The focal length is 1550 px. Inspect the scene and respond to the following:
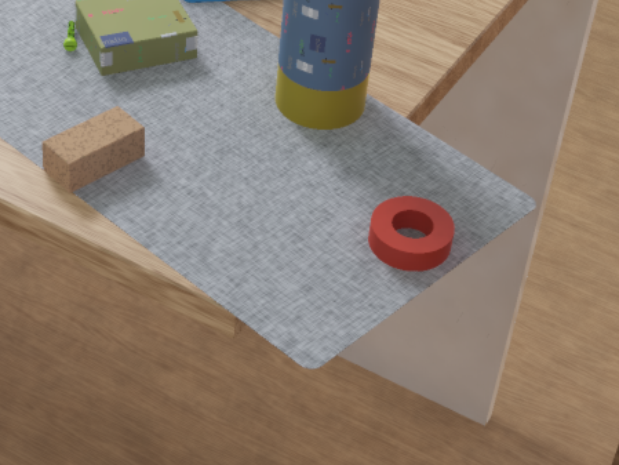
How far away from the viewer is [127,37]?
130.0 cm

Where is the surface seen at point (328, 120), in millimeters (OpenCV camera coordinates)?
(16, -91, 1274)

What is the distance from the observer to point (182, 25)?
1.320 meters

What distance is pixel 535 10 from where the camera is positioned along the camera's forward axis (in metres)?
1.746

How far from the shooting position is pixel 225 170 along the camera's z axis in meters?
1.232

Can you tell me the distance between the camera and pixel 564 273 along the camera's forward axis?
2429mm

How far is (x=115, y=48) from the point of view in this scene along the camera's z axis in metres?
1.293

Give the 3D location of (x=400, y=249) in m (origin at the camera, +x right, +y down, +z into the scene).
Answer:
(0.068, 0.012, 1.154)

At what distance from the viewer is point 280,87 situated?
1279 mm

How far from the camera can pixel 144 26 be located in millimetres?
1314

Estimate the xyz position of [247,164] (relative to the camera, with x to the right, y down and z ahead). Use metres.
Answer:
(-0.050, -0.054, 1.239)

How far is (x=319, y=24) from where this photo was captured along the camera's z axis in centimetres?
121.0

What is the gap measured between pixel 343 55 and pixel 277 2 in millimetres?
199
